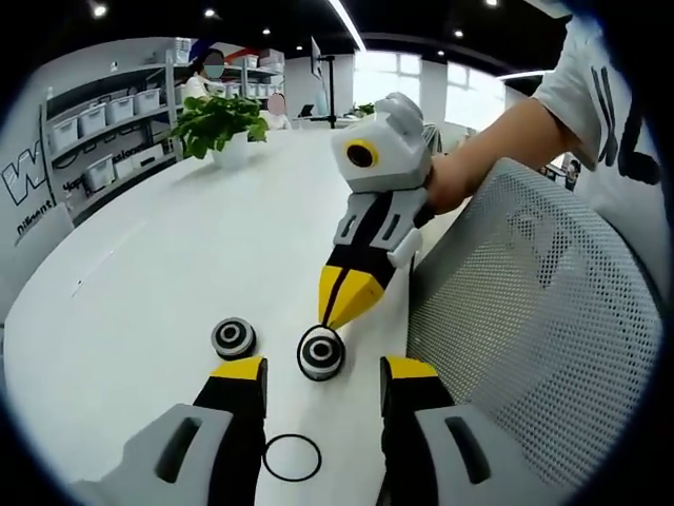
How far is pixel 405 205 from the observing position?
0.170 meters

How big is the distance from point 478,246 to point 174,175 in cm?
104.9

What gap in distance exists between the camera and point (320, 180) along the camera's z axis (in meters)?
0.550

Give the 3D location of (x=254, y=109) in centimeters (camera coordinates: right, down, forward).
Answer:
(-27.0, -50.7, 61.0)

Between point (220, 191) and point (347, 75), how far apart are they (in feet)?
17.459

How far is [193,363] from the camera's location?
17.0 cm

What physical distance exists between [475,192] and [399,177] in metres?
0.119

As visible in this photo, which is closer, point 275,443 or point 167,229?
point 275,443

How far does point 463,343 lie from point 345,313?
0.386ft

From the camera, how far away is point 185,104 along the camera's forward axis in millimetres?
510

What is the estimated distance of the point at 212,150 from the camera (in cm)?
63.1

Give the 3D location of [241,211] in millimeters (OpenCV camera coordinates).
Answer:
(-184, -92, 417)

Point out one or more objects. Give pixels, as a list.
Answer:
- ring (292, 436)

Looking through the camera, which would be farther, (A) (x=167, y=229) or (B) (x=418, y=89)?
(B) (x=418, y=89)

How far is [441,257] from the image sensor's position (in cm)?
24.4

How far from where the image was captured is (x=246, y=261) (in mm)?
294

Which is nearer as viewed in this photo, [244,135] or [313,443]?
[313,443]

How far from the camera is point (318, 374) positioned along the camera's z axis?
162 mm
